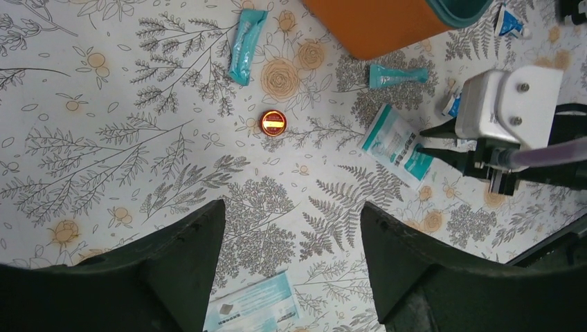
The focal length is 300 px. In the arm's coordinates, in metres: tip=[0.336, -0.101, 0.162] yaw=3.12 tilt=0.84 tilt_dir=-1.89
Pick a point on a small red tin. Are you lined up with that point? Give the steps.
Small red tin: at (272, 122)
Going straight down, the gripper lands at: (244, 176)
Error right in the picture: about 0.026 m
Error up in the picture: about 0.053 m
Picture right, in the arm's axes = (cos(yaw), sin(yaw)) = (cos(3.12), sin(3.12)) = (-1.000, 0.022)
Picture up, in the arm's axes = (-sin(yaw), cos(yaw)) = (-0.022, -1.000)
Move = error right * picture right + error up * picture up = 0.026 * (-1.000, 0.022) + 0.053 * (-0.022, -1.000) = (-0.027, -0.052) m
New position = tip + move = (0.336, -0.101) + (-0.027, -0.052) = (0.309, -0.153) m
Distance to move = sqrt((-0.027)^2 + (-0.052)^2) = 0.059 m
Lined up (within 0.02 m)? 0.059 >= 0.02, so no
